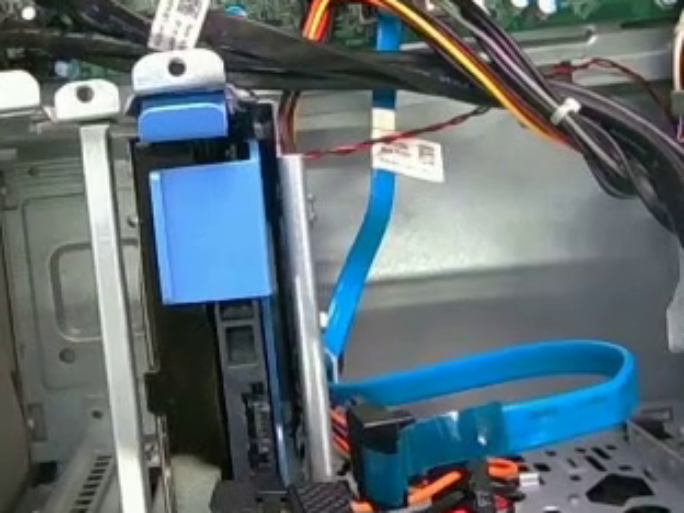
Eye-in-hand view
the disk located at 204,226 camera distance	165mm
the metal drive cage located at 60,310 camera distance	315mm
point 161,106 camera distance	158mm
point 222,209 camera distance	165mm
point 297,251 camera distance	178mm
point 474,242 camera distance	335mm
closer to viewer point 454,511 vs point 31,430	point 454,511
